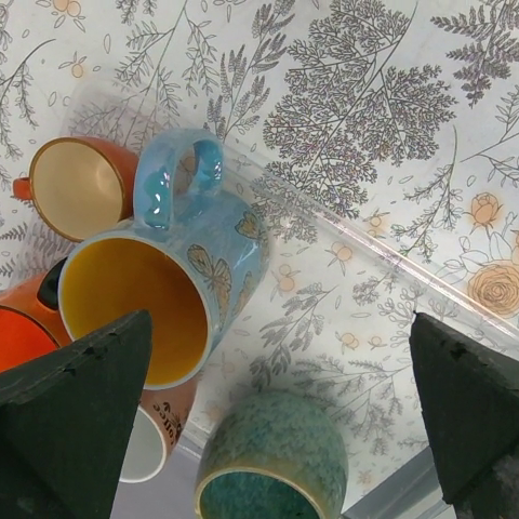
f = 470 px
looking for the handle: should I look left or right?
Left.
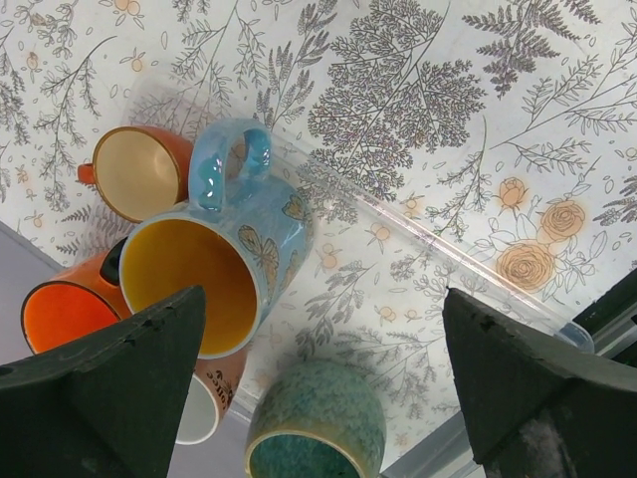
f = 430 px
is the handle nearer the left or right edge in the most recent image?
Left.
